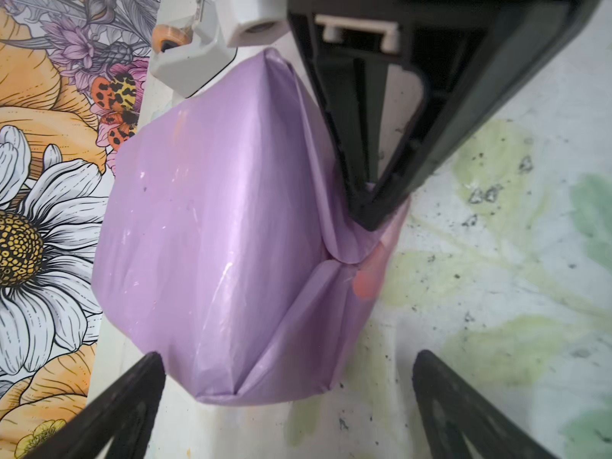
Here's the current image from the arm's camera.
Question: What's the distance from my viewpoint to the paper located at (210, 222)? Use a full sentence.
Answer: In camera coordinates, the paper located at (210, 222) has a depth of 3.9 inches.

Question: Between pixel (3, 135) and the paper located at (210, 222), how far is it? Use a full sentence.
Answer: A string stretched from the paper located at (210, 222) to pixel (3, 135) would measure 19.7 inches.

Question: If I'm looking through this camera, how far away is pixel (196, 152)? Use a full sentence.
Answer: From the viewpoint of this photo, pixel (196, 152) is 4.7 inches away.

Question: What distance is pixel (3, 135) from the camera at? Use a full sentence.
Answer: As far as I can tell, pixel (3, 135) is 13.8 inches from the camera.

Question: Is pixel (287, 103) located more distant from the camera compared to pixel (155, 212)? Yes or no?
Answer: no

